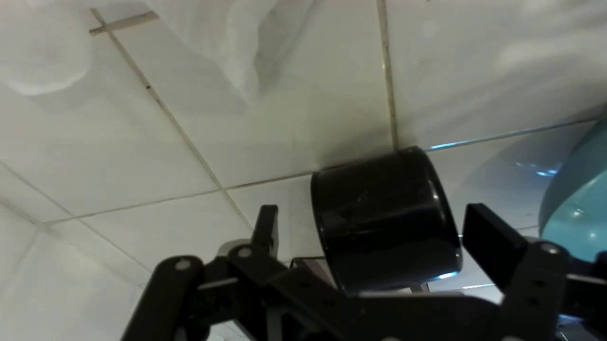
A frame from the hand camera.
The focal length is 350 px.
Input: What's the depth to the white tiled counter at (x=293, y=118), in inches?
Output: 7.3 inches
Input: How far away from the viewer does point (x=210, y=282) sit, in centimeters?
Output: 11.0 centimeters
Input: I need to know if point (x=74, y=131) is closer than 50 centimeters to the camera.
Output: Yes
